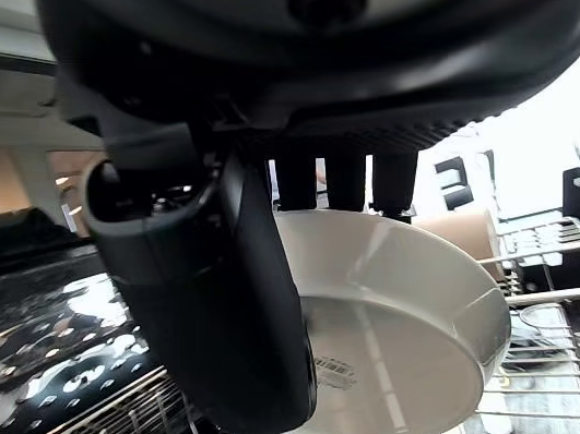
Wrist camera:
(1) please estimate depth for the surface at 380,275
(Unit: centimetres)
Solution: Approximately 9.5 centimetres.
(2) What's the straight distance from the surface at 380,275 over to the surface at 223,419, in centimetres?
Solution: Best guess: 5.7 centimetres.
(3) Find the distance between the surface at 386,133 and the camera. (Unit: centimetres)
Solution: Somewhere near 6.9 centimetres.
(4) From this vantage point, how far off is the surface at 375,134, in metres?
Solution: 0.069 metres from the camera.
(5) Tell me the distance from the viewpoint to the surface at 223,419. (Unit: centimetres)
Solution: The surface at 223,419 sits about 7.6 centimetres away.
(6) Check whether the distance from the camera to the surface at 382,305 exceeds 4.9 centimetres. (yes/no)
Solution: Yes
